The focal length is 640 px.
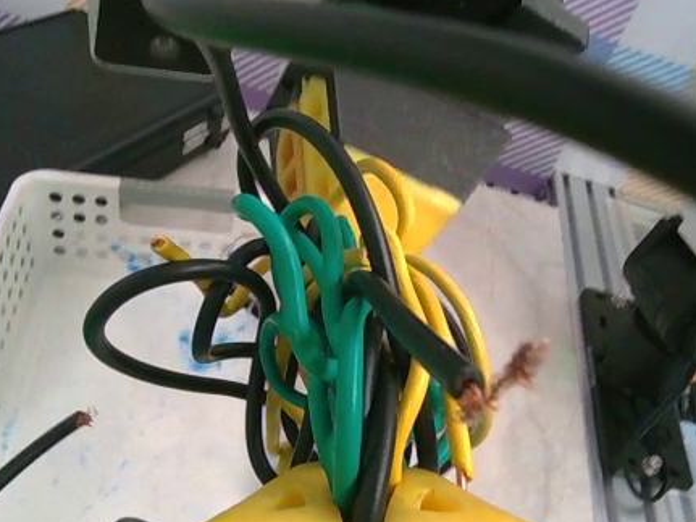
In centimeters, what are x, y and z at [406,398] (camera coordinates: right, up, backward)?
(0.8, -1.9, -8.7)

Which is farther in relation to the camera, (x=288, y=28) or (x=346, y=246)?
(x=346, y=246)

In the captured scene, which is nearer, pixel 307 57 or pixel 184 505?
pixel 307 57

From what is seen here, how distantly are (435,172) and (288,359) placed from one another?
7.1 centimetres

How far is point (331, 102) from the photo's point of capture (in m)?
0.162

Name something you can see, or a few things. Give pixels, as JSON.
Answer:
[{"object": "cables", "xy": [339, 322]}]

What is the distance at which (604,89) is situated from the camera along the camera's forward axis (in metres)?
0.046

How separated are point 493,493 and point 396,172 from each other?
1.112 ft

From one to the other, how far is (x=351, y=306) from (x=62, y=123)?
19.26 inches

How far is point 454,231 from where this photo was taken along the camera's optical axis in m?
0.634

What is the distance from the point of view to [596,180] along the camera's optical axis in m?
0.774

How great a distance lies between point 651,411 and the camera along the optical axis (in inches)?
18.96

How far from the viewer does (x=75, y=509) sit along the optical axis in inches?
13.97

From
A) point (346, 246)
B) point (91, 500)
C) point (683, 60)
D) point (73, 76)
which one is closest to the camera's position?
point (346, 246)

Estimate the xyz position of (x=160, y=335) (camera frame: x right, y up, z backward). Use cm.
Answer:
(-13.4, -5.3, -45.7)

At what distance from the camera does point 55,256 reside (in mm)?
466

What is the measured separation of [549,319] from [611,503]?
0.176 metres

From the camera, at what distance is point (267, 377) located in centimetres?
11.7
